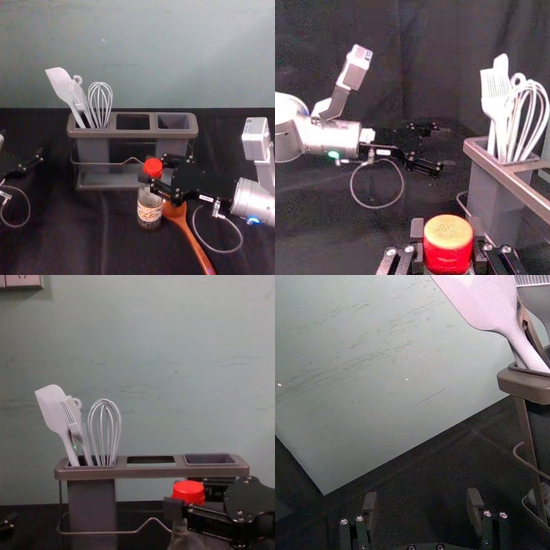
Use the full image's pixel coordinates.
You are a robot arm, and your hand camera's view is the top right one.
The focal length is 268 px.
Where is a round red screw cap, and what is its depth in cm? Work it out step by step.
Pixel: (448, 245)
Endpoints: (423, 245), (473, 245)
Apparent size = 473 - 423 = 50 px
Physical size: about 2.4 cm
Depth = focal length * physical size / apparent size = 268 * 2.4 / 50 = 12.9 cm
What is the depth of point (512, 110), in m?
0.27
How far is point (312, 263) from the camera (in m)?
0.33
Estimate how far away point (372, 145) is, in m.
0.40
